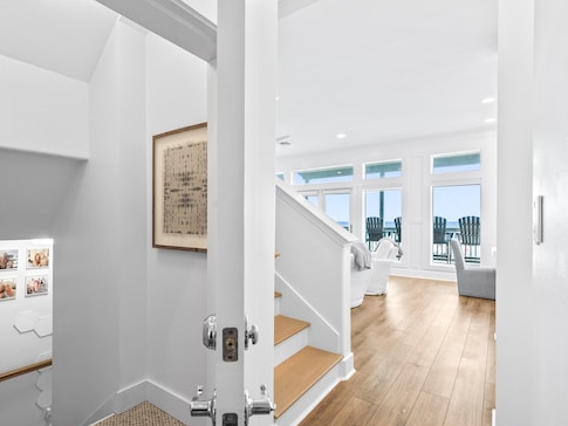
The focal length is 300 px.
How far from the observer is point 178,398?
188 centimetres

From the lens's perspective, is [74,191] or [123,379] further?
[74,191]

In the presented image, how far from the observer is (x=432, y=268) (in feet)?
21.7

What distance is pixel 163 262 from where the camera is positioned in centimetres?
200

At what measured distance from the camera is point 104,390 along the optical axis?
2.05m

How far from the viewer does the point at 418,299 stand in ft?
15.6

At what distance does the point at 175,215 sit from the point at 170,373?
1073mm

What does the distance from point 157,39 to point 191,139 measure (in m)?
0.85

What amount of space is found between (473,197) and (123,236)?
21.6 ft

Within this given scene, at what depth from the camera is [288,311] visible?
8.44 ft

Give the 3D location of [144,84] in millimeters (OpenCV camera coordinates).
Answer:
(-1035, -939, 2122)

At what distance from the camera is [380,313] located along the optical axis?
13.0ft

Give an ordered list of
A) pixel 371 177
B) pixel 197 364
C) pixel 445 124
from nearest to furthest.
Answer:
1. pixel 197 364
2. pixel 445 124
3. pixel 371 177

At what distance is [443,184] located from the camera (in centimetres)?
667

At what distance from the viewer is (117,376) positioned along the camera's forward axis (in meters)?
1.94

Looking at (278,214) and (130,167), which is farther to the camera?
(278,214)

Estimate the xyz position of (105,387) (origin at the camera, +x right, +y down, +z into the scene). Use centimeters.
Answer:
(-132, 129, 203)

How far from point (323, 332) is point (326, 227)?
0.84 m

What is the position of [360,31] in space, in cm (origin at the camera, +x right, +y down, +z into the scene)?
(66, -164, 283)

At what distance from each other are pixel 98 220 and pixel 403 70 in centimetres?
362

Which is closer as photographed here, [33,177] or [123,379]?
[123,379]

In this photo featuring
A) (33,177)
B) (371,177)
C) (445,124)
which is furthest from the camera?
(371,177)

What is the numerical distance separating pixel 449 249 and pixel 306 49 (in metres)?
5.31
